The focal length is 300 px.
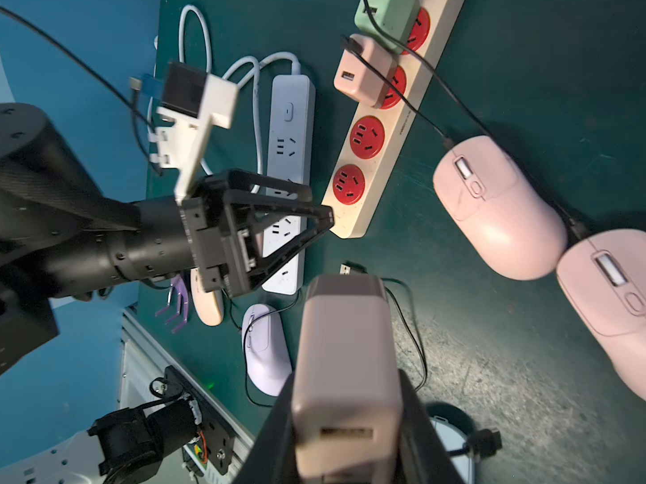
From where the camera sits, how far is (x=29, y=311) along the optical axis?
0.198 meters

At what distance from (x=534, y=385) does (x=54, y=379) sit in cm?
87.6

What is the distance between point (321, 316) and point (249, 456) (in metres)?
0.034

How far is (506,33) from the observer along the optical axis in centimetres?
22.3

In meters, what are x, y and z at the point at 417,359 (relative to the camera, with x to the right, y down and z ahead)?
(0.091, 0.103, 0.285)

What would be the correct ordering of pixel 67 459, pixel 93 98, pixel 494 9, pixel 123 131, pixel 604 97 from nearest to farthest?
pixel 604 97
pixel 494 9
pixel 67 459
pixel 93 98
pixel 123 131

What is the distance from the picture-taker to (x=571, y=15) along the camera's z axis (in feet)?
0.646

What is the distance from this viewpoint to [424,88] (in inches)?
10.20

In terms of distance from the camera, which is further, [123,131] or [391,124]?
[123,131]

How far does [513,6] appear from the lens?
0.717 feet

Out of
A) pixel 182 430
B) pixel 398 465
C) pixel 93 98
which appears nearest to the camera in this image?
pixel 398 465

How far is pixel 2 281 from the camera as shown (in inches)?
7.31

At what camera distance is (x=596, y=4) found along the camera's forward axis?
188 mm

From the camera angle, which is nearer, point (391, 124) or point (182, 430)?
point (391, 124)

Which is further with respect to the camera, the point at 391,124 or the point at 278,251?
the point at 391,124

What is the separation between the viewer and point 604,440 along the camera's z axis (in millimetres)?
204

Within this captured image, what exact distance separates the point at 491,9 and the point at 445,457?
295mm

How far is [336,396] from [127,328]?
80.1 cm

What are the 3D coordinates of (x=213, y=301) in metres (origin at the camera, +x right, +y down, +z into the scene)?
(-0.162, 0.082, 0.464)

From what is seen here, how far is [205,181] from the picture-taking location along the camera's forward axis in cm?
22.1

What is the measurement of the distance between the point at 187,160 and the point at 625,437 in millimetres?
343

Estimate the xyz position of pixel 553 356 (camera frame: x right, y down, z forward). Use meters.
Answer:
(0.173, 0.080, 0.219)

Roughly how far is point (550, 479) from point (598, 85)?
270 millimetres
